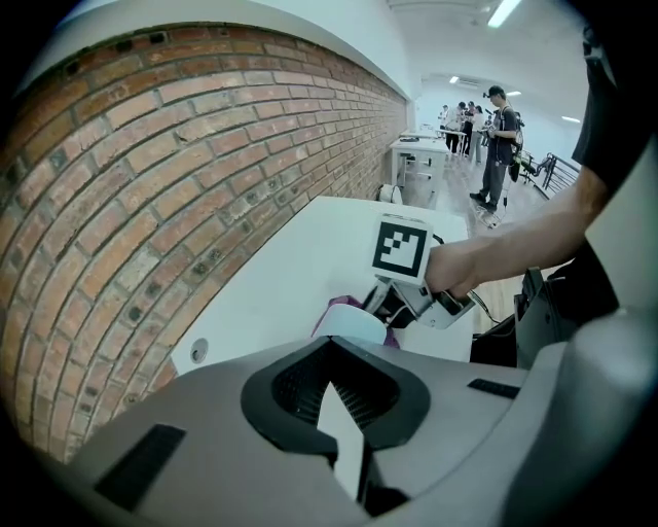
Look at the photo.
Less than 6 in from the camera: is that where the point at 222,176 is? Yes or no? Answer: no
Less than 30 in from the camera: is that where the point at 364,190 is? Yes or no? Answer: no
Less than 10 in from the camera: is that where the point at 280,139 is? Yes or no? Answer: no
Less than 22 in from the camera: is that where the point at 203,320 is? Yes or no? Answer: yes
Less than 120 in from the camera: is that where the point at 417,136 is? Yes or no? Answer: yes
Less than 3 in from the camera: is that where the point at 405,265 is? Yes or no? Answer: no
From the viewpoint of this shot, is the point at 390,194 under 30 in away? Yes or no? Answer: no
